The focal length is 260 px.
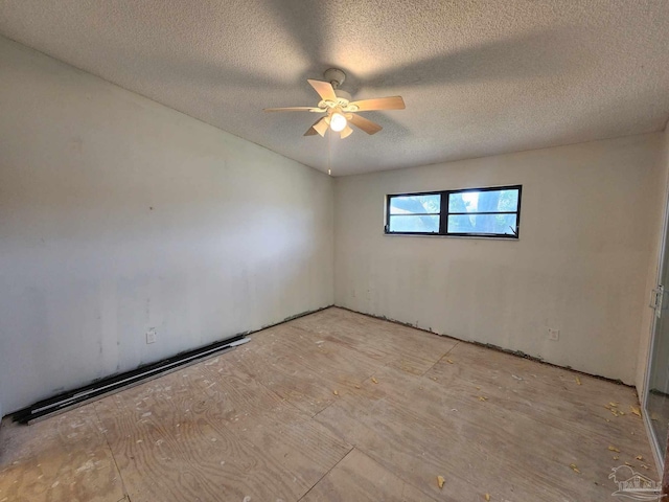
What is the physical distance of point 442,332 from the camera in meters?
3.50

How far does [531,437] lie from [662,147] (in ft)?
8.33

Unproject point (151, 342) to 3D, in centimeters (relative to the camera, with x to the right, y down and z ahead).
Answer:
(-186, 93, 262)

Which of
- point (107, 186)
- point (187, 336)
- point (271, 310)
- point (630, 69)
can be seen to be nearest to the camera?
point (630, 69)

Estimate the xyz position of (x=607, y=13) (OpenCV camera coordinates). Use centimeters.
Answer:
(127, -111, 120)

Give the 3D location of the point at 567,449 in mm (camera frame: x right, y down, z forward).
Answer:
(1521, 1295, 1690)

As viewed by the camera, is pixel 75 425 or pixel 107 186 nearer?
pixel 75 425

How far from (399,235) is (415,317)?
1.21 m

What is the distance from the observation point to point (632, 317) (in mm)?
2334

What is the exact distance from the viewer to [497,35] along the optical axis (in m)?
1.40

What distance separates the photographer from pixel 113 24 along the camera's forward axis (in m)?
1.64

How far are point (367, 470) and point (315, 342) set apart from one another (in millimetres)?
1799

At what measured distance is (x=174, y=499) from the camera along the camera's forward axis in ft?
4.45

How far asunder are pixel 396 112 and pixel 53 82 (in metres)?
2.77

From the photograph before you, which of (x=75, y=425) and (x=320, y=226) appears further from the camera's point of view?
(x=320, y=226)

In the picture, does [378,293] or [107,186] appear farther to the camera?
[378,293]

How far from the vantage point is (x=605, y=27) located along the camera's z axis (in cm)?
128

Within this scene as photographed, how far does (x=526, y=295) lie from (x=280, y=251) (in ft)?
10.2

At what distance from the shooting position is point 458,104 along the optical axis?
81.4 inches

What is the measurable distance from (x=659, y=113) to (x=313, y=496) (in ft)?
11.4

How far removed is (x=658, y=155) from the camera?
2178 millimetres

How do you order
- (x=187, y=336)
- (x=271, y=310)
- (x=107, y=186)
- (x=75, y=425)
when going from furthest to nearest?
(x=271, y=310) → (x=187, y=336) → (x=107, y=186) → (x=75, y=425)

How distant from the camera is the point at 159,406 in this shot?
81.8 inches
